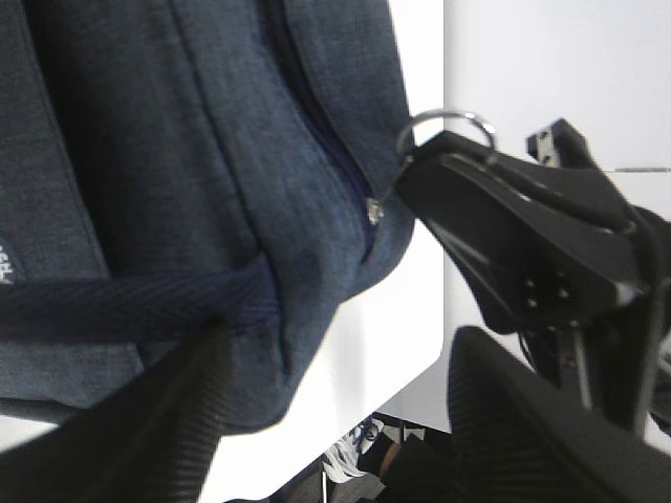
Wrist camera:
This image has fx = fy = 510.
A string stretched from the spot at pixel (252, 237) to the spot at pixel (493, 206) would measure 2.9 in.
The actual distance between the spot at pixel (559, 306) and the spot at pixel (184, 30) is close to 5.3 in.
The spot at pixel (543, 112) lies at roughly 26.3 in from the camera.
